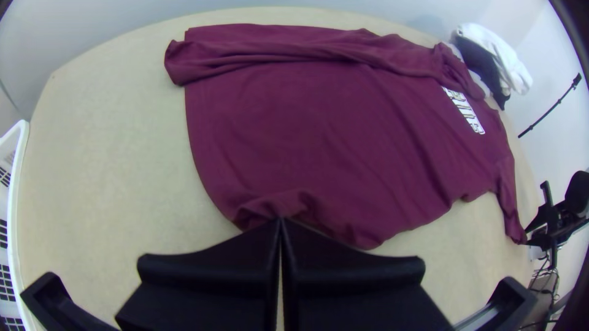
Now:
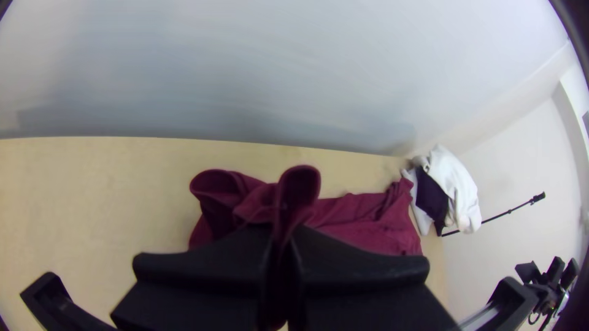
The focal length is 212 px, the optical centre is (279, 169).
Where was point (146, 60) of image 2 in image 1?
out of view
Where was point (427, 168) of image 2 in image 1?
[460, 33]
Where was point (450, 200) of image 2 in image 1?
[494, 56]
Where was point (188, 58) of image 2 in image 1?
out of view
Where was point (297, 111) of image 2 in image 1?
[329, 7]
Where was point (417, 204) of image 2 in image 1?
[468, 66]
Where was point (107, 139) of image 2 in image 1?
[172, 20]
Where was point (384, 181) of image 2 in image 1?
[429, 44]
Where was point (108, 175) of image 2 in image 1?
[176, 32]
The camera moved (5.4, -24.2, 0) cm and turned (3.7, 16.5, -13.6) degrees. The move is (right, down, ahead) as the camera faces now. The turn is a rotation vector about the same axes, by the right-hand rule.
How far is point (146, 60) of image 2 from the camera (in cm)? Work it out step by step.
In image 1: out of view, so can't triangulate
Depth by eye ≈ 25.8 cm
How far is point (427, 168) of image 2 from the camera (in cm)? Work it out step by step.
In image 1: (460, 33)
Lens distortion: too large to triangulate
Depth by eye ≈ 49.6 cm
